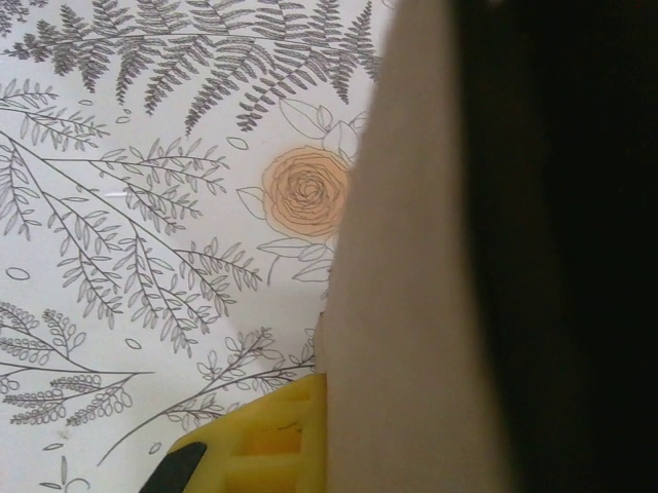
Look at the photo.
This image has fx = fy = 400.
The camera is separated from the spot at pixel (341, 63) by 7.1 inches.
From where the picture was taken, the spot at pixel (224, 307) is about 5.5 inches away.
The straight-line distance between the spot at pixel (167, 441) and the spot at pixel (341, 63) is 6.5 inches.
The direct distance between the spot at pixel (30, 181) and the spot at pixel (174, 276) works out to 2.6 inches.
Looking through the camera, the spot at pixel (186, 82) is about 6.6 inches away.
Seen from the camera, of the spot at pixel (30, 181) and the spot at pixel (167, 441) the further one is the spot at pixel (30, 181).
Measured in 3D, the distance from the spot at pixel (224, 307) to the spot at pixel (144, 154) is 2.7 inches.
